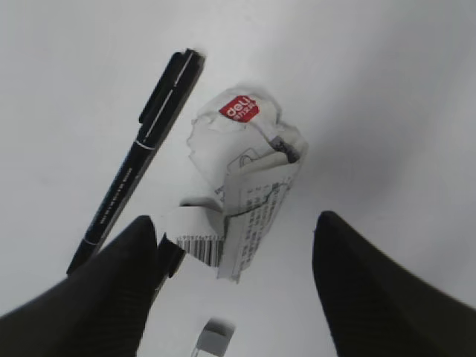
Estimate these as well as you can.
Suppose you drive the end effector forward by 0.16 metres. Would you still come up short of the pen near (181, 74)?
no
With depth held fixed, what translation aligns the gripper with the pen near (181, 74)? Reply in plain English.
The in-plane displacement between the gripper axis and the pen near (181, 74) amounts to 0.023 metres left and 0.042 metres up.
